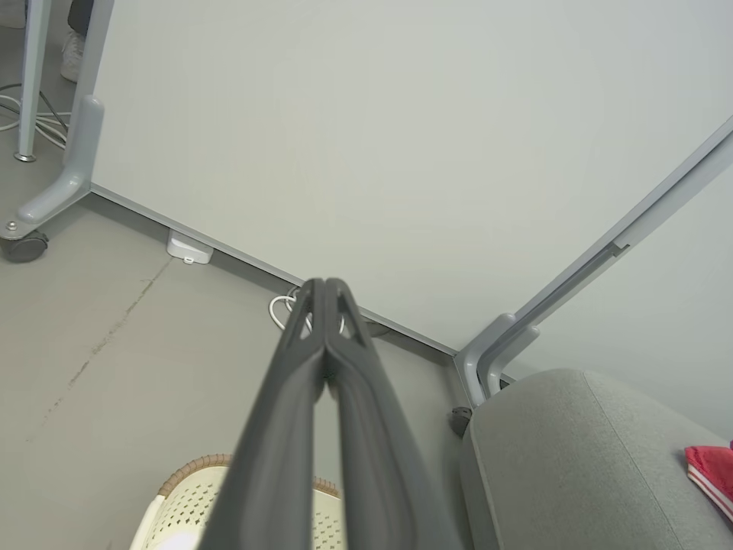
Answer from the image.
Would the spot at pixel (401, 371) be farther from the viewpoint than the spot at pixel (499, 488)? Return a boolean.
True
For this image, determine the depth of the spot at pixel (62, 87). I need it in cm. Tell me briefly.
Depth: 101.8 cm.
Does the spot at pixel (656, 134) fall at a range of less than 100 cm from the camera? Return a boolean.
True
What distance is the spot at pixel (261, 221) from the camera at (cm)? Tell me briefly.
Approximately 73.5 cm.
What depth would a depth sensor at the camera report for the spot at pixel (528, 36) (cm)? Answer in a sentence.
Its depth is about 56.8 cm.
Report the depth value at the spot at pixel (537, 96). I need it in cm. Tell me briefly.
Looks like 62.0 cm.
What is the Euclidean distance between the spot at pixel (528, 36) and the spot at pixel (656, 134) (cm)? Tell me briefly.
Approximately 29.9 cm.
